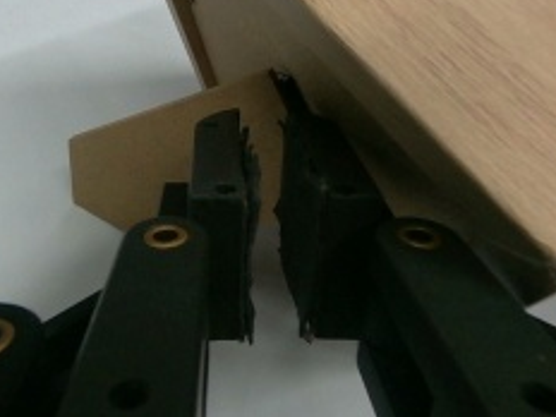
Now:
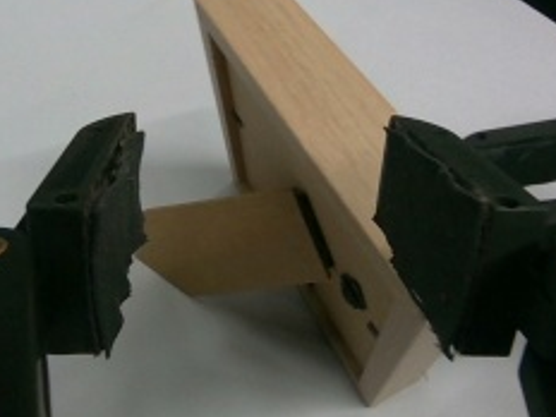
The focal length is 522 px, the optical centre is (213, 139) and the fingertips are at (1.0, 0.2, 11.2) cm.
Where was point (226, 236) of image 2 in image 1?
[175, 151]
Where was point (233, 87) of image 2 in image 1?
out of view
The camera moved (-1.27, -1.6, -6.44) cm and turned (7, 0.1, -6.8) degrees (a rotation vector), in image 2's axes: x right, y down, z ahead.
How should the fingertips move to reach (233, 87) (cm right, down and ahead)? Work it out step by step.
Match in image 1: out of view, so can't triangulate
Estimated depth ≈ 20.0 cm
Right of the camera = (x - centre x) * depth / focal length = (233 - 213) * 20.0 / 522 = 0.8 cm
Down from the camera = (y - centre y) * depth / focal length = (87 - 139) * 20.0 / 522 = -2.0 cm
From the fingertips = (right, down, depth) - fingertips = (0.8, -2.0, 20.0) - (1.0, 0.2, 11.2) = (-0.2, -2.2, 8.8) cm
Between the fingers? no
